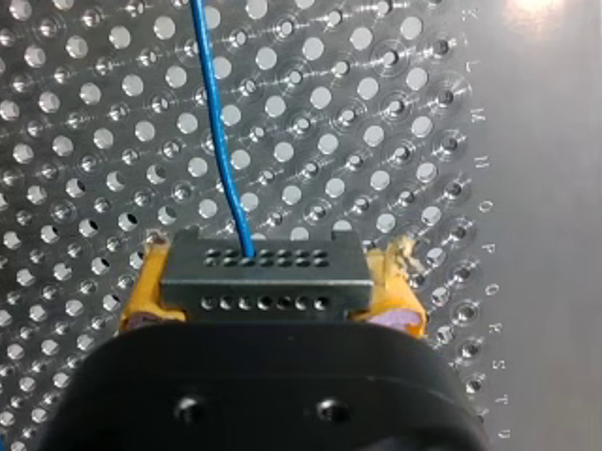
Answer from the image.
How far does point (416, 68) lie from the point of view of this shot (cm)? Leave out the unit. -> 24.0
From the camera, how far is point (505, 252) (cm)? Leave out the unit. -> 26.3
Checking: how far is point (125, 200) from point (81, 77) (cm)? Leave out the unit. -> 5.8
